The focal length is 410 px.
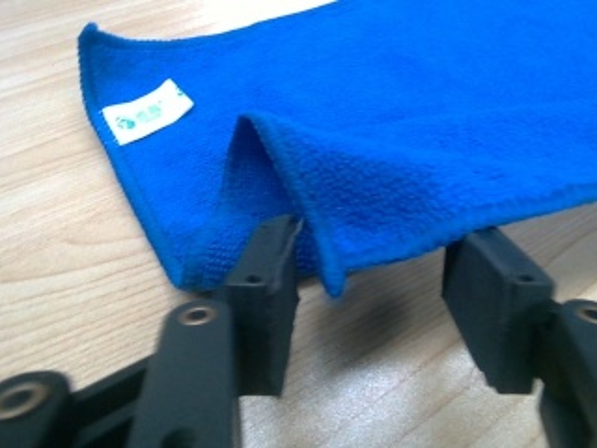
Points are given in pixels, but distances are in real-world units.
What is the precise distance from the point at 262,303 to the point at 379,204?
0.041 meters

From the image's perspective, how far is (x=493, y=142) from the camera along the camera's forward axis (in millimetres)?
134

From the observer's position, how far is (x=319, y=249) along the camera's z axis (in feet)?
0.327

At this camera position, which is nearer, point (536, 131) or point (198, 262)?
point (198, 262)

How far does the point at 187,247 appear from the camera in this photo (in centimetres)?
12.4

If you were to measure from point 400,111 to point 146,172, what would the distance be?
0.349 ft

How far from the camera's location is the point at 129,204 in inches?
6.15

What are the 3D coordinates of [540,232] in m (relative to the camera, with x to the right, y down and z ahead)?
(0.084, 0.003, 0.134)

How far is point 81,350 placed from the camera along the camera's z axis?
0.124 meters

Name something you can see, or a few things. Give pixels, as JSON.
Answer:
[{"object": "blue terry cloth", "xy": [456, 112]}]

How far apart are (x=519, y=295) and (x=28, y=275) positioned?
14.7 cm

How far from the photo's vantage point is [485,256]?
0.075 m

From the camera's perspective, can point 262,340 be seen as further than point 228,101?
No

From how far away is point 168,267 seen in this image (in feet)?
0.414

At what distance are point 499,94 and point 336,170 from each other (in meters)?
0.119

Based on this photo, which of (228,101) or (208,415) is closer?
(208,415)

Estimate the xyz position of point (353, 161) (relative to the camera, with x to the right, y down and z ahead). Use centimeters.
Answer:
(1.4, -1.5, 9.9)

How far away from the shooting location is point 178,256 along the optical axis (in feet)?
0.409
